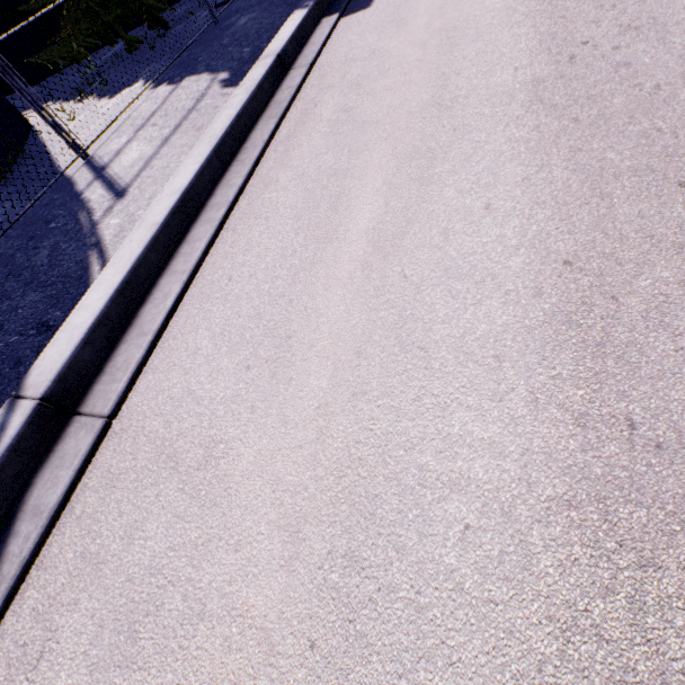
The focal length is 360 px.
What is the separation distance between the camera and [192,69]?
269 inches

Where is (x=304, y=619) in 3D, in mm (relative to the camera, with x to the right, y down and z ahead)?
(-149, 1098, 1429)

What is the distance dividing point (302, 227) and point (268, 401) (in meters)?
1.53

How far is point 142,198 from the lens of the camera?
15.4 feet

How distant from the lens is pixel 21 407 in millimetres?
2374

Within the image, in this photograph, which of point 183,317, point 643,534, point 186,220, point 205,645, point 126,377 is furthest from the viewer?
point 186,220

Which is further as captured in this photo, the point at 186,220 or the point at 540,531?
the point at 186,220

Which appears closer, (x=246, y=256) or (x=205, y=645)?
(x=205, y=645)

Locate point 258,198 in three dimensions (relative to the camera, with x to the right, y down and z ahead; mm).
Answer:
(-793, -1361, 3424)

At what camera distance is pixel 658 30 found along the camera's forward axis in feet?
8.95

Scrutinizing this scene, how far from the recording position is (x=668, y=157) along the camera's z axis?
6.73 feet

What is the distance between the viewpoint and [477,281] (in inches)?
80.2

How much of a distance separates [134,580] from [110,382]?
1337mm

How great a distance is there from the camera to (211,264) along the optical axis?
3084 millimetres

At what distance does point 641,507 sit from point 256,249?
280 centimetres

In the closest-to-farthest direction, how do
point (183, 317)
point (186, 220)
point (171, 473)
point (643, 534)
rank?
1. point (643, 534)
2. point (171, 473)
3. point (183, 317)
4. point (186, 220)

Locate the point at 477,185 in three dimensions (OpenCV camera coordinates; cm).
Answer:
(93, -108, 248)

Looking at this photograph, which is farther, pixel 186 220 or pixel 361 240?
pixel 186 220

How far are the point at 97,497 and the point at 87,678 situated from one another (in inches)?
33.2

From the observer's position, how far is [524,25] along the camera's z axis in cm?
351

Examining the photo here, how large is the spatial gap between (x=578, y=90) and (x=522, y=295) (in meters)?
1.97

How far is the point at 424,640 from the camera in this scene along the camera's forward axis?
1269 mm

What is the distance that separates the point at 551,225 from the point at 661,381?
1.04 m
